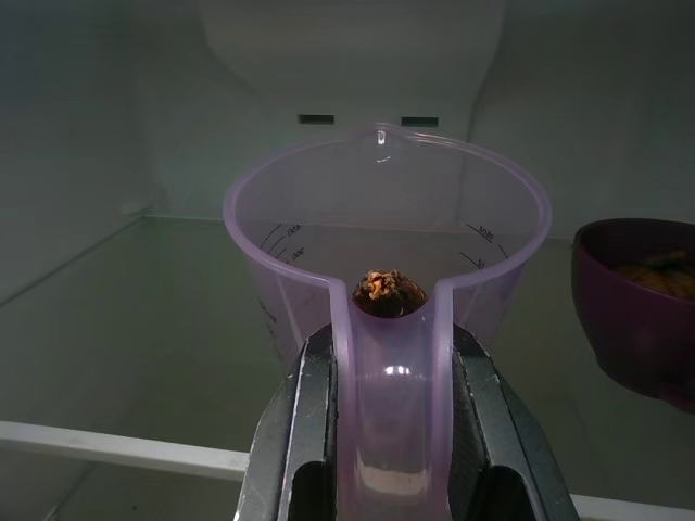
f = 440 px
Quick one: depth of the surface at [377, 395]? Around 8.5 centimeters
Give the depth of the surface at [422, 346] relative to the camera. Around 9.0 centimeters
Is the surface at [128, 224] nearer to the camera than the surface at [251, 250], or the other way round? The surface at [251, 250]
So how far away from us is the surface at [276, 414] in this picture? Around 7.2 centimeters
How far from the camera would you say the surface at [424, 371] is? Around 8.5 centimeters
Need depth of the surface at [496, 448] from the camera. Around 6.6 centimeters
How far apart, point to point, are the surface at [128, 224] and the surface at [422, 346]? Around 36.7 centimeters
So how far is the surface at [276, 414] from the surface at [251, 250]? Around 4.4 centimeters
